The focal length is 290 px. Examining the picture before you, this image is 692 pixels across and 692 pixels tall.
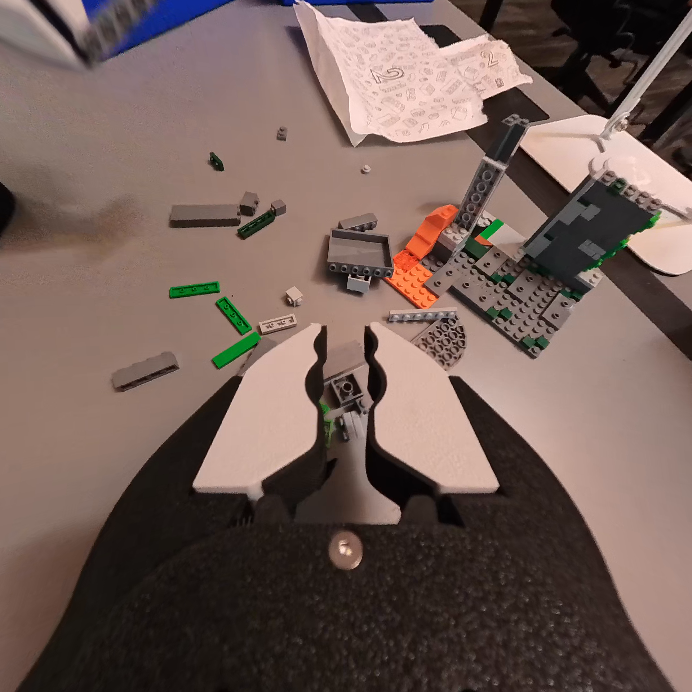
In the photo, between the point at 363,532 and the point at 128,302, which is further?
the point at 128,302

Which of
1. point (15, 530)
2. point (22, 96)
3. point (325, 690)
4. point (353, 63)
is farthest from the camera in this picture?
point (353, 63)

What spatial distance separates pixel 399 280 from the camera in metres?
0.22

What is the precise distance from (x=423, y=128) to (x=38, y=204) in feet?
1.16

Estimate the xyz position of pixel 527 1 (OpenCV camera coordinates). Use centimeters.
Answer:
(167.6, -317.0, 267.6)

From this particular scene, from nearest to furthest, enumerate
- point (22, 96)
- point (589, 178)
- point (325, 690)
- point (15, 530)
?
point (325, 690), point (15, 530), point (589, 178), point (22, 96)

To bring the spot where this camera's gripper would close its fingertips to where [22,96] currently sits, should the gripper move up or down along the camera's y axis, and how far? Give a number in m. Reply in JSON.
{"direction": "up", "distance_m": 0.223}

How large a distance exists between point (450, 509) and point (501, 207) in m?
0.31

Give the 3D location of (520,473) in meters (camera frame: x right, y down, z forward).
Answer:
(0.039, 0.029, 0.066)

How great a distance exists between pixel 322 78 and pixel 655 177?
0.39 meters

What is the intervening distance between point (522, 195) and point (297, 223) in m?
0.23

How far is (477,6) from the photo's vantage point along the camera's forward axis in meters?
2.48

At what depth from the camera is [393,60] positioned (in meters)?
0.37

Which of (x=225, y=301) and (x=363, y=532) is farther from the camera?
(x=225, y=301)

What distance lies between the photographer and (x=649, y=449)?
192 mm

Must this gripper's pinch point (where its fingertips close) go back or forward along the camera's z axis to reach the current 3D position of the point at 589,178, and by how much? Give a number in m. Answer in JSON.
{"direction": "forward", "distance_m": 0.047}

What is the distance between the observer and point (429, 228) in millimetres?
224

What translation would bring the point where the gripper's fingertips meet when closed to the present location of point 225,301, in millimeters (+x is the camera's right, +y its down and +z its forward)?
(-84, -22, 58)

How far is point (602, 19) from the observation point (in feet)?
4.44

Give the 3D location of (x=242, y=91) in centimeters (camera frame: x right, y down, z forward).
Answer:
(-11.3, -27.7, 31.5)

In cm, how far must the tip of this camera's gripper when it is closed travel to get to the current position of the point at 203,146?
25.4

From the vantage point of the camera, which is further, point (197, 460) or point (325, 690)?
point (197, 460)

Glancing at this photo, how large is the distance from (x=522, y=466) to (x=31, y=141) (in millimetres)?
410

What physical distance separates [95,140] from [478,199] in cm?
32.8

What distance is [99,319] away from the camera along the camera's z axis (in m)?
0.19

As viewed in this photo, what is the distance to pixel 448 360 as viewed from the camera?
199 mm

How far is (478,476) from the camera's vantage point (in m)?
0.07
